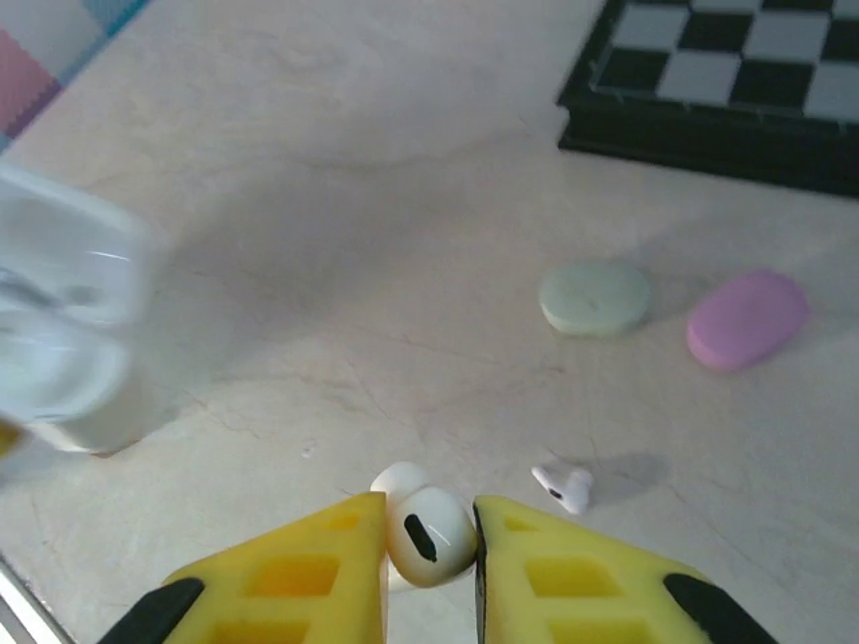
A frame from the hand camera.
If the photo were flipped horizontally, which side would the chessboard @ (734, 87) be on, right or left?
Left.

Which image direction, left or right, takes a centred tool toward the purple case @ (756, 311)?
Right.

